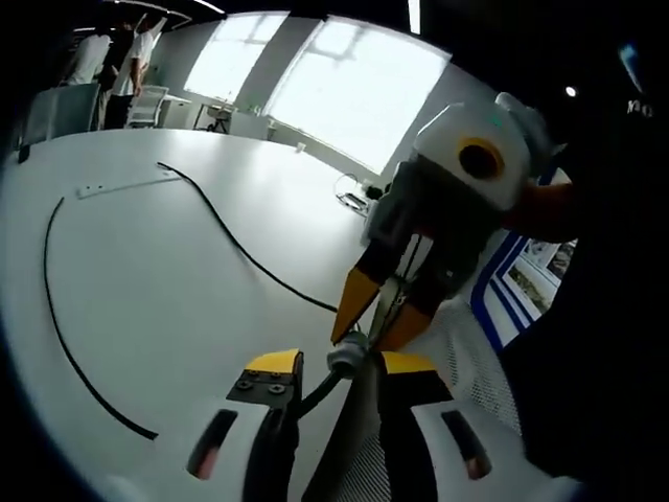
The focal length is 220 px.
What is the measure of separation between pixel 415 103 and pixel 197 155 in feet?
7.557

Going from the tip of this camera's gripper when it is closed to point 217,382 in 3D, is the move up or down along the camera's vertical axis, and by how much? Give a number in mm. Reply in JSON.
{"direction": "down", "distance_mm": 75}

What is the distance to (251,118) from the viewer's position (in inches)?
53.93

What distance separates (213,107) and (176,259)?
3.220 metres

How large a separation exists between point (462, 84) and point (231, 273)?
9.199 feet

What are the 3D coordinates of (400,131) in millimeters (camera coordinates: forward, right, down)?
(2101, 694, -1336)

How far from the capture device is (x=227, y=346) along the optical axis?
217 millimetres

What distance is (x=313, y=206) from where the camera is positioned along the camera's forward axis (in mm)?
761

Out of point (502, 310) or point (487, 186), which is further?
point (502, 310)

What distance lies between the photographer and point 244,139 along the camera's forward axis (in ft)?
4.024

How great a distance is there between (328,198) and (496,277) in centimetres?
172.5

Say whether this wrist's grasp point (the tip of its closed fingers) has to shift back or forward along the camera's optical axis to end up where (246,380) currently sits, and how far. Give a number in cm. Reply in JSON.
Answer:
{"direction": "back", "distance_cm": 4.1}

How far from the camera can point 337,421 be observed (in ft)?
0.685

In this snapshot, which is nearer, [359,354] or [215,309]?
[359,354]

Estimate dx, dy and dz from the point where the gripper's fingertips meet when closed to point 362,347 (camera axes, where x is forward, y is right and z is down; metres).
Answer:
(0.005, 0.011, -0.003)

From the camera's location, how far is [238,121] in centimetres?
125.8

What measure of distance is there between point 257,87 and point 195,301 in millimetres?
3290

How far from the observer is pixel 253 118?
1397 mm

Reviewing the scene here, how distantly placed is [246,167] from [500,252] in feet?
7.236

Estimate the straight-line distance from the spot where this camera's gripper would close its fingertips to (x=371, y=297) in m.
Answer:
0.040

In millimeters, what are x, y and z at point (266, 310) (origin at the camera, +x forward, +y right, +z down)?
(295, -102, 81)

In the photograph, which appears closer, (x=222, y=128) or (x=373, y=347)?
(x=373, y=347)

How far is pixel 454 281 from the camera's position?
13.1 cm

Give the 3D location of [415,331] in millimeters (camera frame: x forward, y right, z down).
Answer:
(127, 49, 49)

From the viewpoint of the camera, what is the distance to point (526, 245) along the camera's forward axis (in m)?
1.403

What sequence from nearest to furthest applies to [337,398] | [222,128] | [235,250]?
[337,398]
[235,250]
[222,128]

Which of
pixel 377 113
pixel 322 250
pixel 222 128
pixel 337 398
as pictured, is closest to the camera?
pixel 337 398
